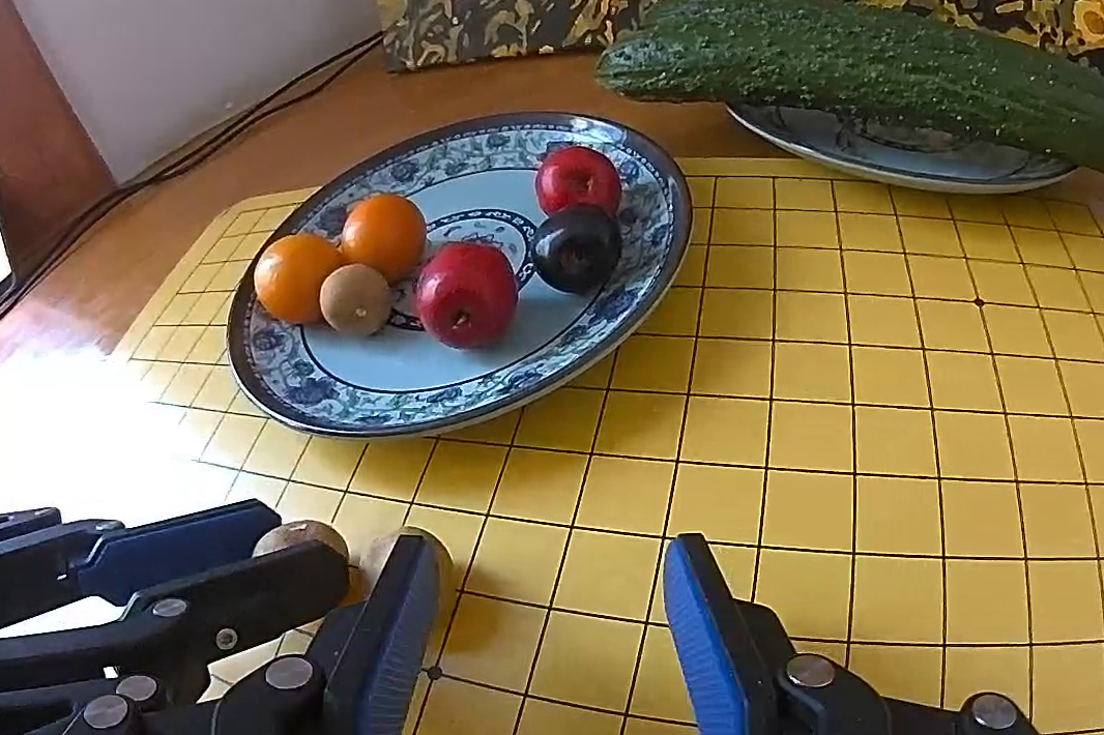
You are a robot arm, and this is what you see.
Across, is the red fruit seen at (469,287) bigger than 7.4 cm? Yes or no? no
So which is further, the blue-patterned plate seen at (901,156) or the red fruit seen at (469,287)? the blue-patterned plate
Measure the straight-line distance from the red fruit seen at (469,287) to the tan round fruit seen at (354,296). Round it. 5 cm
